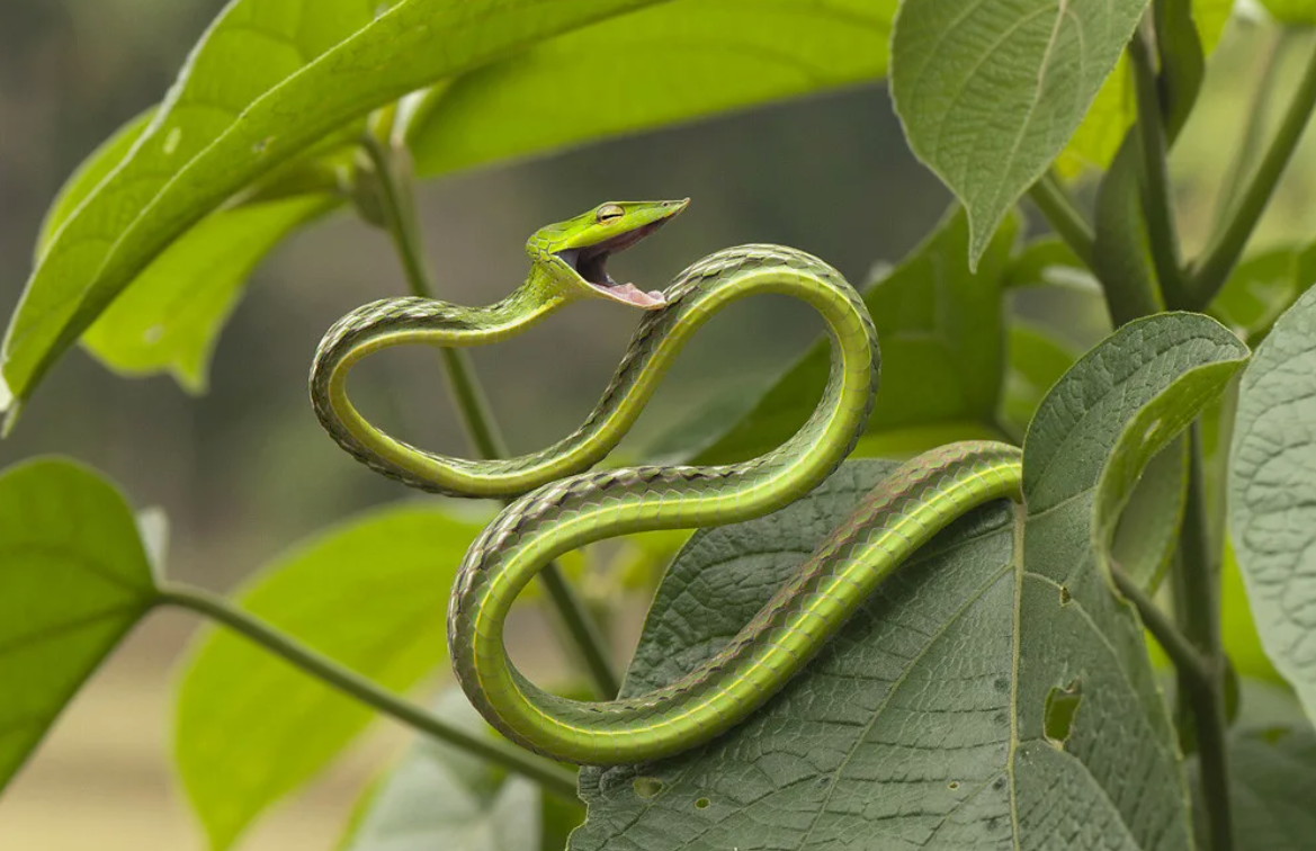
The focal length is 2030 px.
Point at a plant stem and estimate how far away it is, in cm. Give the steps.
Location: (481, 409)
Opposite edges: (366, 137), (607, 697)
Size in pixels = sqrt((607 - 366)^2 + (697 - 137)^2) = 610 px
True size: about 14.7 cm
Distance = focal length * true size / size in pixels = 2030 * 14.7 / 610 = 48.9 cm
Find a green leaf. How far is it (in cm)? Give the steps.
Location: (915, 352)
Opposite edges: (699, 463), (1018, 232)
Size in pixels = sqrt((1018 - 699)^2 + (463 - 232)^2) = 394 px
True size: about 9.5 cm
Distance = focal length * true size / size in pixels = 2030 * 9.5 / 394 = 48.9 cm
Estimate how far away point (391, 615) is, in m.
0.642
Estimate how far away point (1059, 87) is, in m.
0.368
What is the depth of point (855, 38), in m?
0.519
